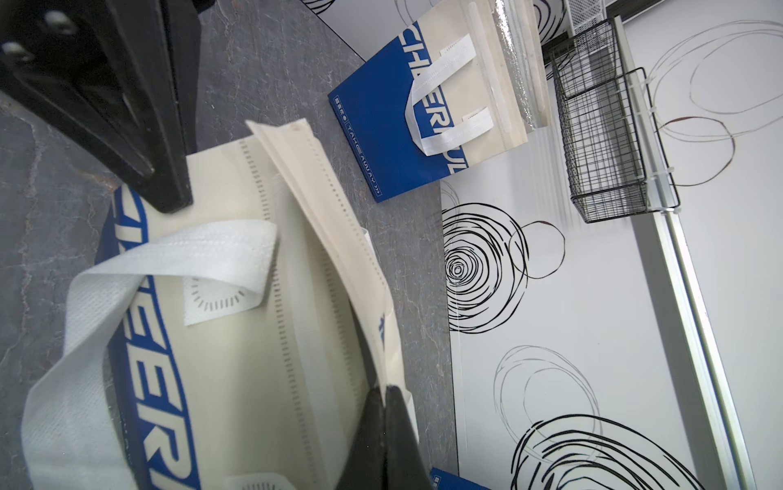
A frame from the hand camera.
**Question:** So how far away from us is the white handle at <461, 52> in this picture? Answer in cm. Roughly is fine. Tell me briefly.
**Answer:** Approximately 35 cm.

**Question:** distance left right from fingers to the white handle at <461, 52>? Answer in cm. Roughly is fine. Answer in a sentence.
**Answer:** It comes to 9 cm to the right.

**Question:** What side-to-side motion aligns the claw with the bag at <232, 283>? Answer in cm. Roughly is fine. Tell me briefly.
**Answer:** About 6 cm to the left, I think.

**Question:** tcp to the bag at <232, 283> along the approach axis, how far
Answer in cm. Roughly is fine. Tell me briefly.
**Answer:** Around 2 cm to go.

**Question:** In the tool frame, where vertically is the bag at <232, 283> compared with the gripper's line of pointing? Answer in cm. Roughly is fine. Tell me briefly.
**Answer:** A correction of 3 cm up.

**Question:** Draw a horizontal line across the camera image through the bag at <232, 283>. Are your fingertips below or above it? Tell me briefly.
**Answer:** The fingertips appear below the bag at <232, 283> in the camera image.

